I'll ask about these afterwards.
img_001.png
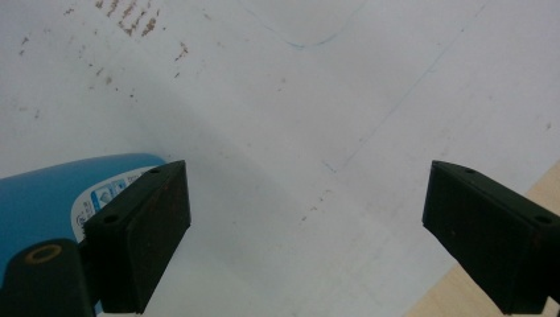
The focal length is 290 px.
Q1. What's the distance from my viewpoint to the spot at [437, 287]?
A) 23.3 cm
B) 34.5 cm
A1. A

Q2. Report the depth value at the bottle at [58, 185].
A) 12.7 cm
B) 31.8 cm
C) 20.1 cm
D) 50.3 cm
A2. A

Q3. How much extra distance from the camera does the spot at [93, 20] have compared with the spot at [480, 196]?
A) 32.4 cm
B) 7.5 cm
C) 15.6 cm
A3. C

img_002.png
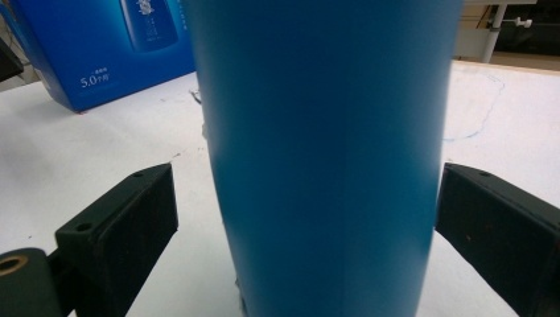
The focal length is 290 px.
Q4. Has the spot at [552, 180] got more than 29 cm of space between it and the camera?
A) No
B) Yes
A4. A

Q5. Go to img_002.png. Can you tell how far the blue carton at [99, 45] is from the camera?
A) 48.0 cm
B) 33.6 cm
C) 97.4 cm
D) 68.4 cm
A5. B

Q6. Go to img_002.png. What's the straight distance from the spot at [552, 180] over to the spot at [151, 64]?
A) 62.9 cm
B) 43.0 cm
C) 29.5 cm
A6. B

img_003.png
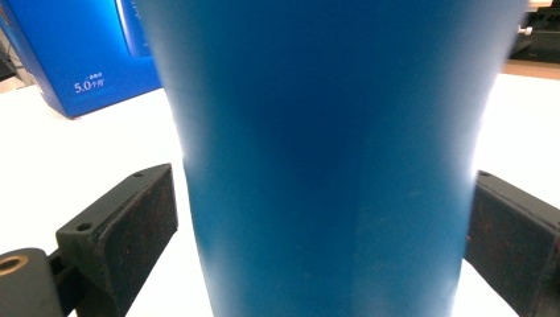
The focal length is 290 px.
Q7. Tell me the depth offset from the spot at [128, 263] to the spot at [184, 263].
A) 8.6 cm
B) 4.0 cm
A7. A

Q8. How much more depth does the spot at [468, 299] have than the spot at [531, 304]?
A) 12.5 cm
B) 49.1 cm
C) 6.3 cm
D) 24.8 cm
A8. C

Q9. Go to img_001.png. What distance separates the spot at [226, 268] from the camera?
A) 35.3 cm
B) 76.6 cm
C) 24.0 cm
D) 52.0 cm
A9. C

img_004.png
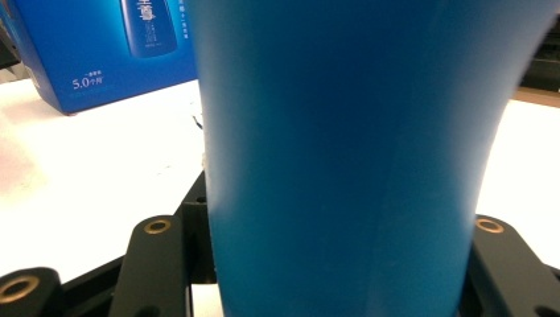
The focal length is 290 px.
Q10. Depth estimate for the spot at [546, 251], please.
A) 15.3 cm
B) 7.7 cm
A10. A

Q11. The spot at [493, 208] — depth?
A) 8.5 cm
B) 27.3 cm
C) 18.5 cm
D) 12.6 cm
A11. C

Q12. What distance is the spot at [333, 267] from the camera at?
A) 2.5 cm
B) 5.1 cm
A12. B

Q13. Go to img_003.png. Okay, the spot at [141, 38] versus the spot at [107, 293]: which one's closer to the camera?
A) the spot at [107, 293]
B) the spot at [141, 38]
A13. A

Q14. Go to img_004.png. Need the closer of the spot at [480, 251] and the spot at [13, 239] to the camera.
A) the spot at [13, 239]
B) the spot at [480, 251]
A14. B

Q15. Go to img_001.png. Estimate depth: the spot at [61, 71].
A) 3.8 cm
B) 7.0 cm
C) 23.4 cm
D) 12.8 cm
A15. C

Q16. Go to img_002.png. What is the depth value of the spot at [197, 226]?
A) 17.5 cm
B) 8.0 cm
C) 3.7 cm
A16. A

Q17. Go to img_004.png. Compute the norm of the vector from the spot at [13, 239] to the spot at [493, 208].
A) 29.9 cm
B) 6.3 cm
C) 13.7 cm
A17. A

